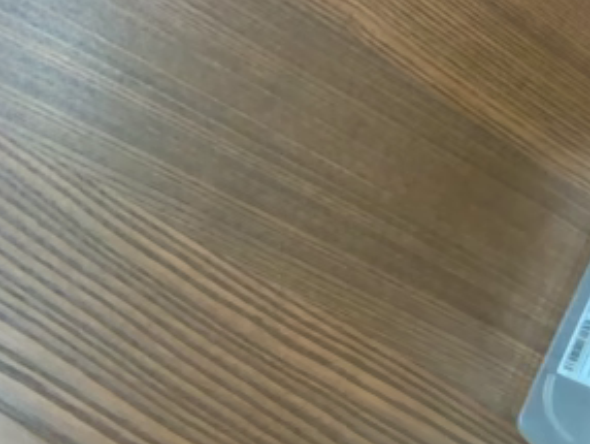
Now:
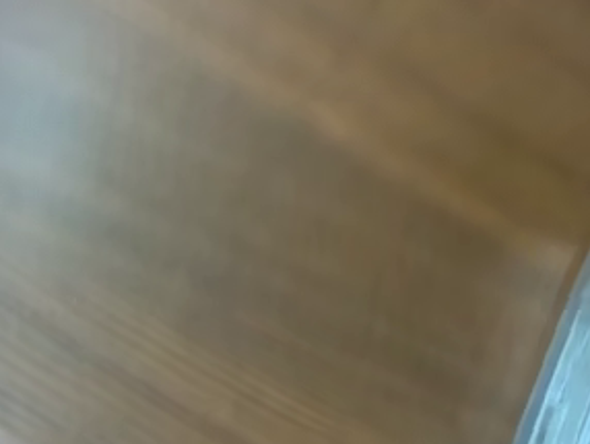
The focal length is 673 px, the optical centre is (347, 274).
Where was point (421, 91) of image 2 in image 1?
out of view
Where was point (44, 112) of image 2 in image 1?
out of view
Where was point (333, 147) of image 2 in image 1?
[369, 45]
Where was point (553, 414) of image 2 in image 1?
out of view
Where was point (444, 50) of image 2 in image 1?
out of view
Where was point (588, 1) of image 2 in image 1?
out of view
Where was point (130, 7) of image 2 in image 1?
out of view
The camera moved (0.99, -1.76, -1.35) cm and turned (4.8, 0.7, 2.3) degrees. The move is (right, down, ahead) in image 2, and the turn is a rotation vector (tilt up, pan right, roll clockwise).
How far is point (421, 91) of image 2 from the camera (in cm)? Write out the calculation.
Match in image 1: out of view, so can't triangulate
Estimated depth ~ 34.5 cm
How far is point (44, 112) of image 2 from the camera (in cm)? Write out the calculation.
Match in image 1: out of view, so can't triangulate
Estimated depth ~ 31.2 cm
